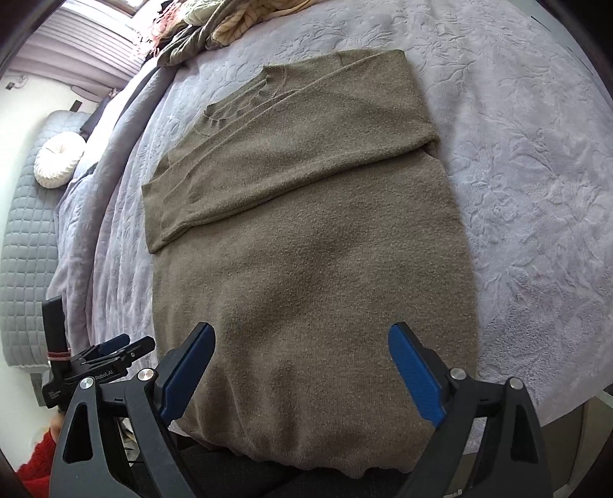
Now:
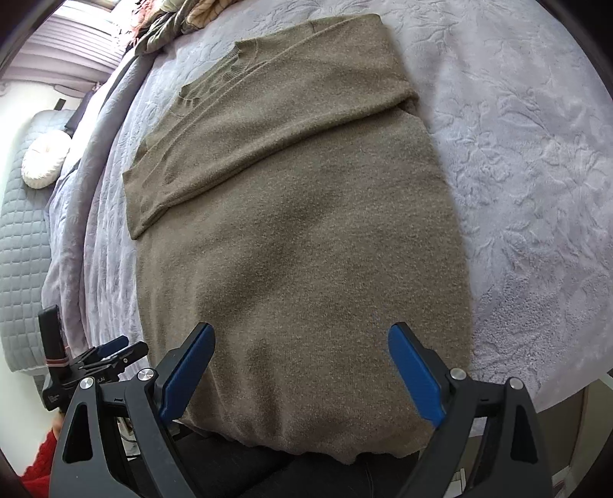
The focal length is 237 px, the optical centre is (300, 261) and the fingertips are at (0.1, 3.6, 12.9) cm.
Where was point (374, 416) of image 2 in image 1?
[389, 431]
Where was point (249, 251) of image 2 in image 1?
[279, 277]
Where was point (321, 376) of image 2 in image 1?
[342, 395]
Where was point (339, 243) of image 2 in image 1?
[365, 275]
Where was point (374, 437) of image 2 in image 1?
[388, 451]
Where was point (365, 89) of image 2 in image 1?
[392, 129]
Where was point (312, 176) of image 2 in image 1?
[341, 211]
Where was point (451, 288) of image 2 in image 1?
[462, 317]
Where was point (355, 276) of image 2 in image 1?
[378, 306]
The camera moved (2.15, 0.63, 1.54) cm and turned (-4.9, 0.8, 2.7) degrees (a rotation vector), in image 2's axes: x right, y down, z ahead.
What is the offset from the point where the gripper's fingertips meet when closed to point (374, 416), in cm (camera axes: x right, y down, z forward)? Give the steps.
Same point in image 1: (389, 431)
Lens distortion: too large to triangulate
Depth ≈ 14.4 cm
Right of the camera ≈ 5.6 cm
Down from the camera ≈ 11.8 cm
Offset = (right, down, depth) − fingertips = (5.6, 11.8, 14.4) − (0.1, 3.6, 12.9) = (5.5, 8.2, 1.5) cm
Between the fingers? no
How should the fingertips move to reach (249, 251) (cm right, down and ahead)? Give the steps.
Same point in image 1: (279, 277)
Lens distortion: small
Without the rotation = (279, 277) rotated by (4.9, -0.8, -2.7) degrees = (276, 258)
Parallax in x = 276 − 249 = 27 px
Pixels from centre = 276 − 300 = -24 px
Depth = (focal length × move right − pixels from centre × move ahead) / parallax = (237 × 2.15 − (-24) × 1.54) / 27 = (509.55 − (-36.96)) / 27 = 546.51 / 27 = 20.2 cm
Right of the camera = (x − centre x) × depth / focal length = (249 − 300) × 20.2 / 237 = -4.3 cm
Down from the camera = (y − centre y) × depth / focal length = (251 − 261) × 20.2 / 237 = -0.9 cm
Offset = (right, down, depth) − fingertips = (-4.3, -0.9, 20.2) − (0.1, 3.6, 12.9) = (-4.4, -4.5, 7.3) cm
Between the fingers? no
